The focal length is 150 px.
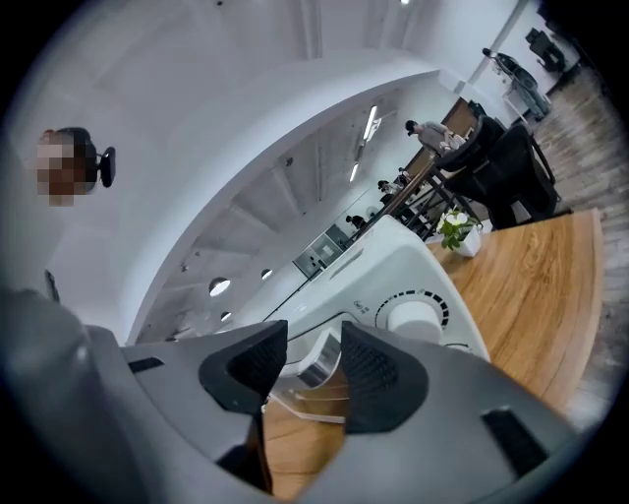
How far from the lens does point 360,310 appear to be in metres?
0.11

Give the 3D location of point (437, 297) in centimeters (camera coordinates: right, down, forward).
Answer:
(8.6, 3.3, 8.2)

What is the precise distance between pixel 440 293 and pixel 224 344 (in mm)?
135

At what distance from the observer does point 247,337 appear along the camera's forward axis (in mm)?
73

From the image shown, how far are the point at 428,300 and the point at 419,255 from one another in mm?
33

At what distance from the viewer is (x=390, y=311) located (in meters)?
0.10

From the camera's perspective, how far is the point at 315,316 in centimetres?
13.3

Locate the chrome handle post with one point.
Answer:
(319, 359)

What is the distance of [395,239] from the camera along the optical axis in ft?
0.31

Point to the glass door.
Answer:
(305, 399)

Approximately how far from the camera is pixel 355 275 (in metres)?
0.11

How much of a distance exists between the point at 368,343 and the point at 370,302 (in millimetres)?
37

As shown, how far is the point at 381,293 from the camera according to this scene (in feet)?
0.33

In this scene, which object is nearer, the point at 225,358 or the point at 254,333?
the point at 225,358

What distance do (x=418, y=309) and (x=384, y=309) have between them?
2.4 centimetres

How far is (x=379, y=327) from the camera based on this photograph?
0.350 feet

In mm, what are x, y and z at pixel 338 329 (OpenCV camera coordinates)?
(24, 76, 132)
